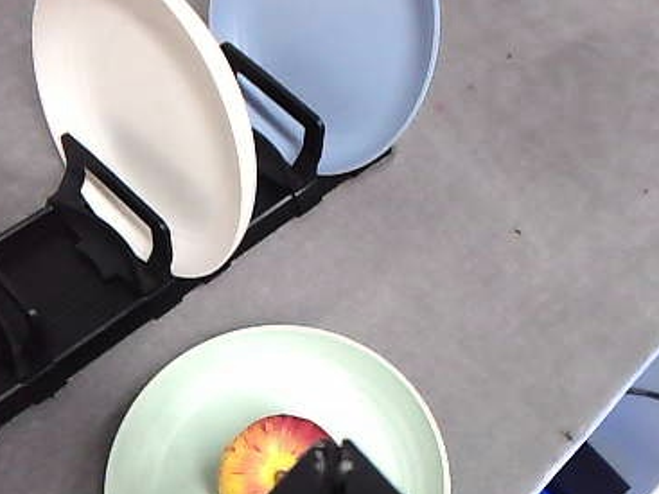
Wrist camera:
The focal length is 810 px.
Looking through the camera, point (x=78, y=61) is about 54.6 centimetres away.
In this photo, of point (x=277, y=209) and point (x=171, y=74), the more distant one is point (x=277, y=209).
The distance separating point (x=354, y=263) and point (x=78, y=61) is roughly 22.7 centimetres.
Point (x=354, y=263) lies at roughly 57.9 centimetres from the camera.
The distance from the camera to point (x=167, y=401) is 49.8 centimetres.
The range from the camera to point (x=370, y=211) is 60.5 centimetres.
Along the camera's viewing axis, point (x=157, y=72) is 50.6 centimetres out.
